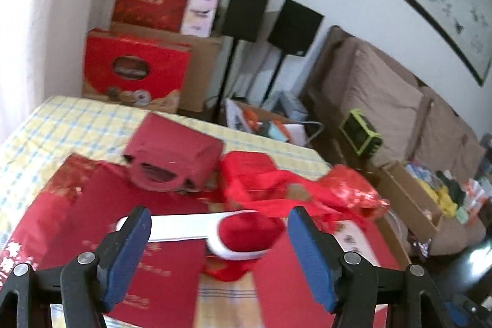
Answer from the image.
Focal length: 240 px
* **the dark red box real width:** 11.8 centimetres
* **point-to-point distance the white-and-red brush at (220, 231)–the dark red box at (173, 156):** 10.1 centimetres
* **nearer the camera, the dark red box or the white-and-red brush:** The white-and-red brush
